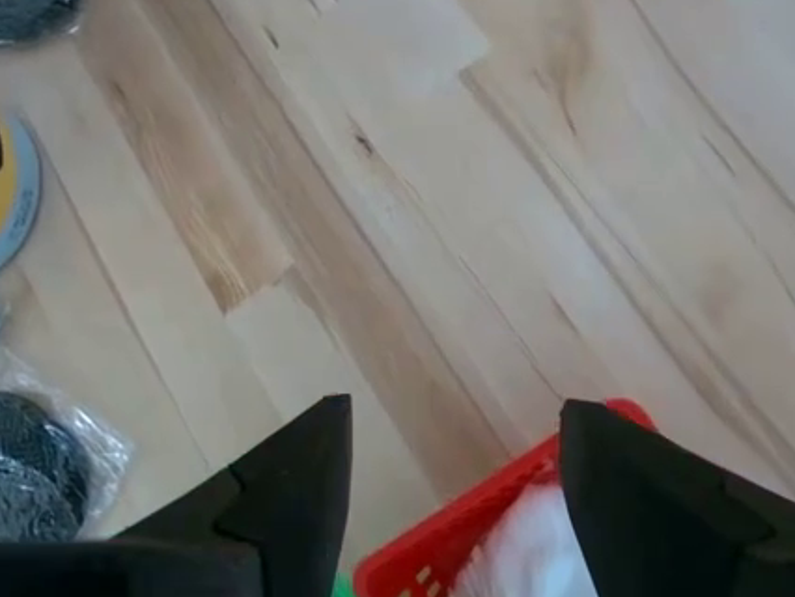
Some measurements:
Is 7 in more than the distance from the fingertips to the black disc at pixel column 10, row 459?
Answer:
nope
